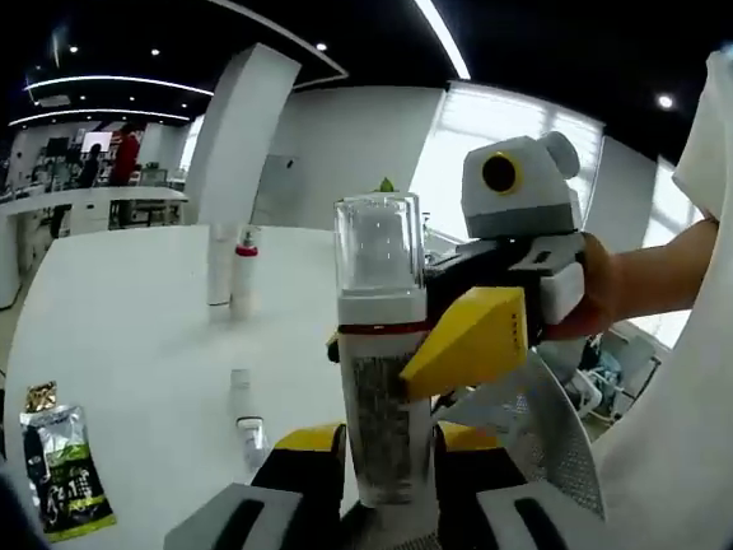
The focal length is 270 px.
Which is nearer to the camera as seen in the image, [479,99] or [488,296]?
[488,296]

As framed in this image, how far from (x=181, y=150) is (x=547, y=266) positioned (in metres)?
6.79

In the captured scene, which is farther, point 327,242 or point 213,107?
point 213,107

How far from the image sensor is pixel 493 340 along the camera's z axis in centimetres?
7.3

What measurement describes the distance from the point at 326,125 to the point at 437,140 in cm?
147.9

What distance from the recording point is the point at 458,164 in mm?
2436

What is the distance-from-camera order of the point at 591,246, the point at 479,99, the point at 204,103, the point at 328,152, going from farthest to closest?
the point at 204,103 > the point at 328,152 > the point at 479,99 > the point at 591,246

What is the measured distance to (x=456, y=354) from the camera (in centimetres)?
7.0

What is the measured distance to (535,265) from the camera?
0.10 meters

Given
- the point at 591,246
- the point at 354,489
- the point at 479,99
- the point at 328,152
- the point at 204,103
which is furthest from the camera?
the point at 204,103

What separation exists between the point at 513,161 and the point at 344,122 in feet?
11.21

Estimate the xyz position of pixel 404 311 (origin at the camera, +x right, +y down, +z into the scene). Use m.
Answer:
(0.011, 0.011, 0.078)

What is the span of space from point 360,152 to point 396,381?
3181mm

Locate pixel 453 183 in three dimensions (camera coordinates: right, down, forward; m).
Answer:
(0.847, -0.921, 2.477)

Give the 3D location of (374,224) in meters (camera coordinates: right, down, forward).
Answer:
(0.002, -0.015, 0.081)

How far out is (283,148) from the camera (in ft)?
11.25

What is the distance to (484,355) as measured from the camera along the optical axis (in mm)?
72

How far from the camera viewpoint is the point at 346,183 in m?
3.00

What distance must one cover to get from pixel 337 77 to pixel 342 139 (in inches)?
39.97

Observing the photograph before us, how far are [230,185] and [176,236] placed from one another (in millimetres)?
2119

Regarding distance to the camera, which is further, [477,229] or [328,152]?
[328,152]

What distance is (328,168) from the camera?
10.168 feet

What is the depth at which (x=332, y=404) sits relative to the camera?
0.31 metres
